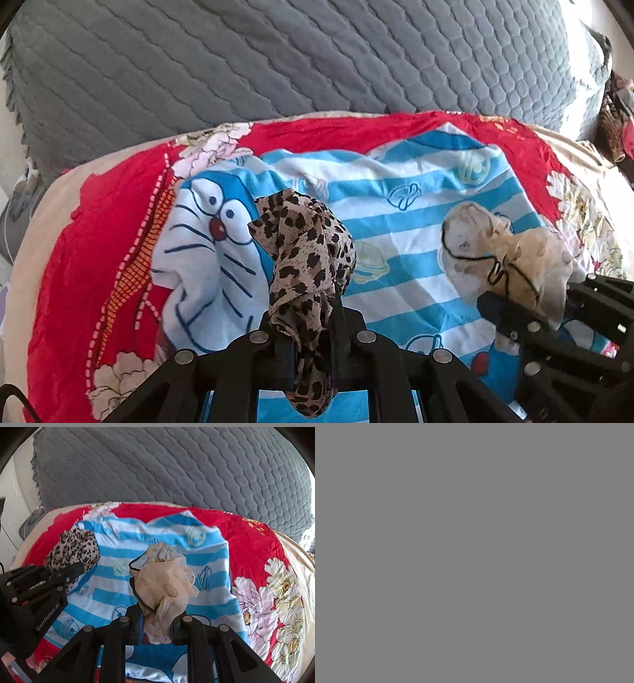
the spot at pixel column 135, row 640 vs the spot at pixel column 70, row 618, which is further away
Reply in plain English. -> The spot at pixel column 70, row 618, it's more distant.
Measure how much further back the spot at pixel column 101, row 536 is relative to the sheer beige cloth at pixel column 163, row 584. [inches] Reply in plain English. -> My estimate is 5.6 inches.
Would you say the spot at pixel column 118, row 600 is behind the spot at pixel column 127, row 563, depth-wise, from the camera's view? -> no
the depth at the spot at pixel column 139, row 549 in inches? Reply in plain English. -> It's about 9.0 inches away.
